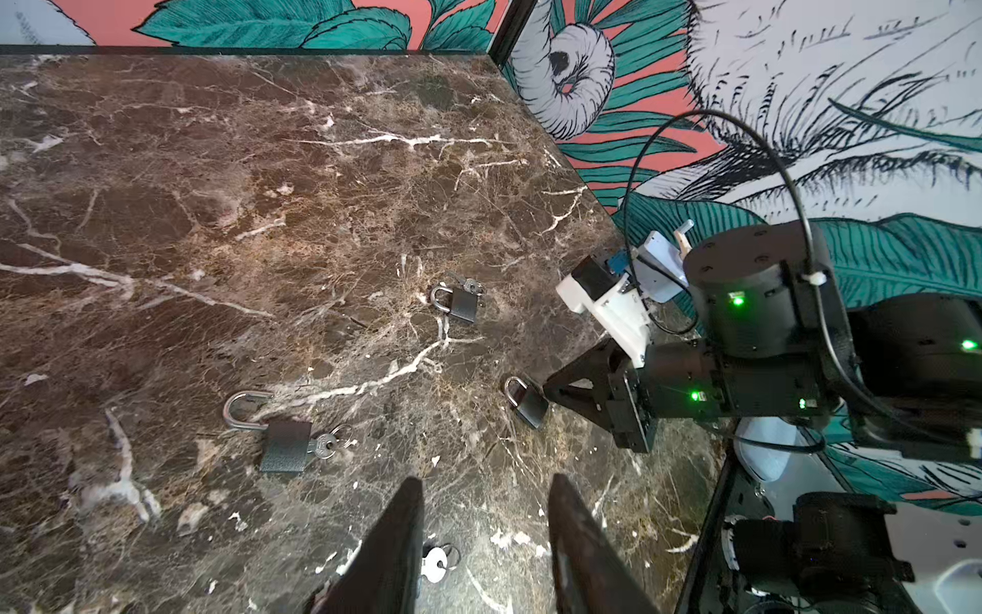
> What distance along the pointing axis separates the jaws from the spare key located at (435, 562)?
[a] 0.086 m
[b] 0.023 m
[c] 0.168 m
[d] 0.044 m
[a] 0.086 m
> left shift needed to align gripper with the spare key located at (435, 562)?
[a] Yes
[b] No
[a] Yes
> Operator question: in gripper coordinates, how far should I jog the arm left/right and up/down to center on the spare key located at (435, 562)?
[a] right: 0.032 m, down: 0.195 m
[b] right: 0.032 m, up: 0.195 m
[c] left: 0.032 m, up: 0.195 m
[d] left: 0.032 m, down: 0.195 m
[d] left: 0.032 m, down: 0.195 m
